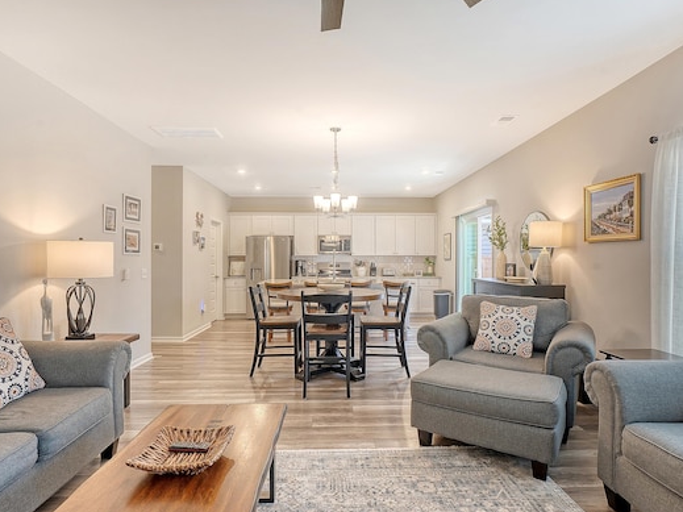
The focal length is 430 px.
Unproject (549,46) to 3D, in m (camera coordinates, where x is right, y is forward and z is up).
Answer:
(1.34, 2.73, 1.35)

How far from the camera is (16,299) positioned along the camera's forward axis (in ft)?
10.1

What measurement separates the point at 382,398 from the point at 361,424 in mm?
614

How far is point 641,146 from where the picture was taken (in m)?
3.10

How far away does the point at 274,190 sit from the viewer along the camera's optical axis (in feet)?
27.4

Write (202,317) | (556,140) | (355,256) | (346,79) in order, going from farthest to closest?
(355,256) > (202,317) > (556,140) > (346,79)

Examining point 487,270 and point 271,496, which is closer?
point 271,496

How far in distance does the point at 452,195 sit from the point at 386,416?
5.60m

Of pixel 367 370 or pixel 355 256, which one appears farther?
pixel 355 256

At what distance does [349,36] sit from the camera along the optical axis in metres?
2.64

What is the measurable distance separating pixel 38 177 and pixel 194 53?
5.17ft

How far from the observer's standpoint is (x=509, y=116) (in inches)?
159

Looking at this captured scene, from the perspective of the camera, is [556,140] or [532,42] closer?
[532,42]

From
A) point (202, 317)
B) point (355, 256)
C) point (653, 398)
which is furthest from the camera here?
point (355, 256)

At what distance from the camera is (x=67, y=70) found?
3183 millimetres

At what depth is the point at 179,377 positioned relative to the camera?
4354 millimetres

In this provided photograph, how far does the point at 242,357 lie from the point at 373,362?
5.24 feet

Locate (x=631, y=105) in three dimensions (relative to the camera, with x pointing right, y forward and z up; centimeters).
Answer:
(219, 318, 113)

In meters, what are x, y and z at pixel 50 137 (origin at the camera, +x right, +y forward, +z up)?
(-2.31, 3.45, 0.94)

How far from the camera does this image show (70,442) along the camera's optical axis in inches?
82.4

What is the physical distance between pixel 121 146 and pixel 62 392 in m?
3.03

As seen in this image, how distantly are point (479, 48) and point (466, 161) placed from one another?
3306 millimetres

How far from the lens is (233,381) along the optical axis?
4.17 metres
